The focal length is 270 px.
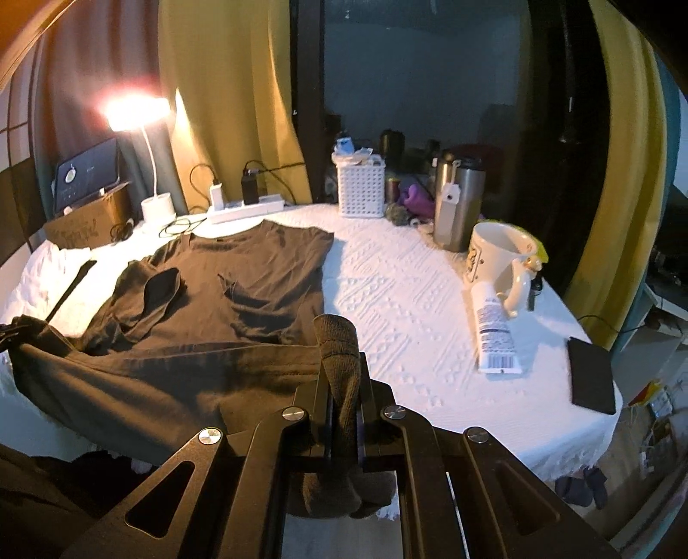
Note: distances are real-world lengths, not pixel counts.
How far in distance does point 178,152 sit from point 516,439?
81.9cm

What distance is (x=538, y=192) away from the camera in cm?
67.2

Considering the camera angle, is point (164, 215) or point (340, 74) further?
point (164, 215)

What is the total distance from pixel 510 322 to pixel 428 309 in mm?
112

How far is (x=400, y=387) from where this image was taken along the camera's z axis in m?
0.232

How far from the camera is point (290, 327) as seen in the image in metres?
0.280

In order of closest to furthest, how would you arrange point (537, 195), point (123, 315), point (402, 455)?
point (402, 455) → point (123, 315) → point (537, 195)

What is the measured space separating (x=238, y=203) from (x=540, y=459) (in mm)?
728

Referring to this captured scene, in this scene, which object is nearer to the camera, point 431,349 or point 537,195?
point 431,349

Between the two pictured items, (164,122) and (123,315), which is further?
(164,122)

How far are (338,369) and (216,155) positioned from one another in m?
0.642

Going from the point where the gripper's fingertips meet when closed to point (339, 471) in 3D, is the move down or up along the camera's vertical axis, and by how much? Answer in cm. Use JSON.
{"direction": "down", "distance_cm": 2.7}

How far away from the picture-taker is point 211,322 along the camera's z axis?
0.302m

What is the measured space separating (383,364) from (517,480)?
21.2cm

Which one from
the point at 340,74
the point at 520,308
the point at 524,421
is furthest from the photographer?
the point at 340,74

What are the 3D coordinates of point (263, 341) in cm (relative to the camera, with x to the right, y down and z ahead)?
(-8.3, 4.9, 27.0)

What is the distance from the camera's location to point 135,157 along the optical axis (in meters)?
0.481

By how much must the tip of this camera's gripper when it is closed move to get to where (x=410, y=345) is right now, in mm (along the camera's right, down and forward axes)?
(73, 18, 144)

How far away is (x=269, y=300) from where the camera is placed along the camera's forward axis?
317 mm

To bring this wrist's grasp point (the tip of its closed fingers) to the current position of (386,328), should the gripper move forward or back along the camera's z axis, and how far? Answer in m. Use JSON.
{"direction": "forward", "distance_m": 0.165}

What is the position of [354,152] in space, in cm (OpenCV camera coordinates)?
(2.6, -28.9, 48.2)

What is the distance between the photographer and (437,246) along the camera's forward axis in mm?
444

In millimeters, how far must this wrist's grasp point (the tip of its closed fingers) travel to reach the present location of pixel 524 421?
199

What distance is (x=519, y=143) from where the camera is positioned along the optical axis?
0.614 m

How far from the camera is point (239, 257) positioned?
1.387 feet

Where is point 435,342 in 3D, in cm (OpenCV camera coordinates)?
(10.3, 5.2, 27.4)

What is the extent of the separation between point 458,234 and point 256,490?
0.433 m
